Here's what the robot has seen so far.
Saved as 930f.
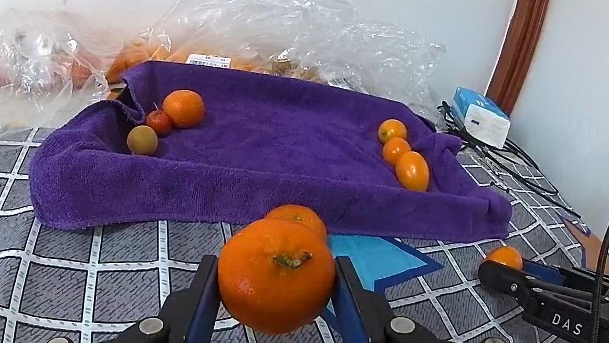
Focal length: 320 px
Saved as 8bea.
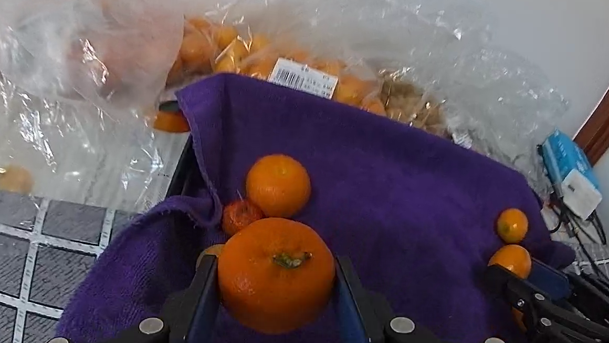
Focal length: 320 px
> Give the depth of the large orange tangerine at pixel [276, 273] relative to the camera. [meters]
~0.095 m.
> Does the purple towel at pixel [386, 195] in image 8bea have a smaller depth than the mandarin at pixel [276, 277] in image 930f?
No.
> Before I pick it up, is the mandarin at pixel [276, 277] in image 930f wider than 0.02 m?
Yes.
